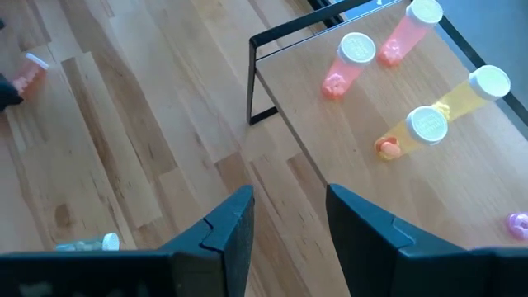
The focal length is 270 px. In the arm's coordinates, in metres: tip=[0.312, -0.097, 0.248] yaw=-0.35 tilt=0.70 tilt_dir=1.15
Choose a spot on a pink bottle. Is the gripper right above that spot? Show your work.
Pink bottle: at (424, 12)
Where the gripper would land: (265, 227)
Gap right in the picture: about 0.116 m
Gap up in the picture: about 0.156 m
Picture right, in the arm's axes = (cos(yaw), sin(yaw)) = (cos(-0.35), sin(-0.35)) = (0.939, -0.343)
Picture up, in the arm's axes = (-sin(yaw), cos(yaw)) = (0.343, 0.939)
Move = gap right * picture right + gap up * picture up = 0.116 * (0.939, -0.343) + 0.156 * (0.343, 0.939) = (0.162, 0.107) m
Target = tip + move = (0.312, -0.097) + (0.162, 0.107) = (0.474, 0.010) m
Distance to move = sqrt(0.162^2 + 0.107^2) = 0.194 m
Lined up (within 0.02 m)? 0.194 >= 0.02, so no
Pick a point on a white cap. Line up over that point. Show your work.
White cap: at (490, 83)
Where the gripper would land: (265, 227)
Gap right in the picture: about 0.158 m
Gap up in the picture: about 0.093 m
Picture right, in the arm's axes = (cos(yaw), sin(yaw)) = (cos(-0.35), sin(-0.35)) = (0.939, -0.343)
Picture up, in the arm's axes = (-sin(yaw), cos(yaw)) = (0.343, 0.939)
Move = gap right * picture right + gap up * picture up = 0.158 * (0.939, -0.343) + 0.093 * (0.343, 0.939) = (0.180, 0.033) m
Target = tip + move = (0.312, -0.097) + (0.180, 0.033) = (0.492, -0.064) m
Distance to move = sqrt(0.180^2 + 0.033^2) = 0.183 m
Lined up to begin with (within 0.02 m)? 0.183 >= 0.02, so no
